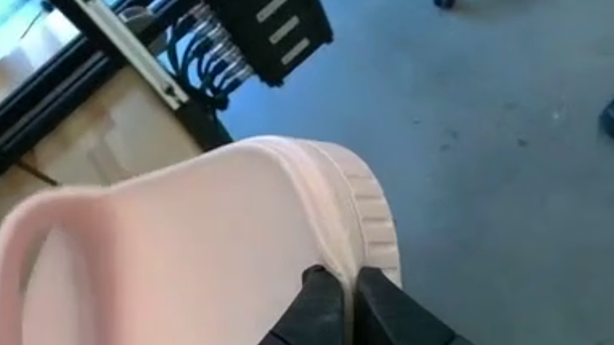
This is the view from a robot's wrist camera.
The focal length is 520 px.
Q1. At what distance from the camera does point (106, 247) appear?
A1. 168 millimetres.

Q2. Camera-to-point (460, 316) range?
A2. 1126 millimetres.

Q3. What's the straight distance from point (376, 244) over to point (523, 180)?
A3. 1208 millimetres.

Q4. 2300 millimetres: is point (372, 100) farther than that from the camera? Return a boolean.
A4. False

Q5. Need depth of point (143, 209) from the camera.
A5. 162 millimetres.

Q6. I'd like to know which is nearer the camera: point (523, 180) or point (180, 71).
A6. Point (180, 71).

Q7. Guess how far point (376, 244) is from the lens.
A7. 113 millimetres.

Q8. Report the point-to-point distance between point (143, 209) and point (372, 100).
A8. 1325 millimetres.

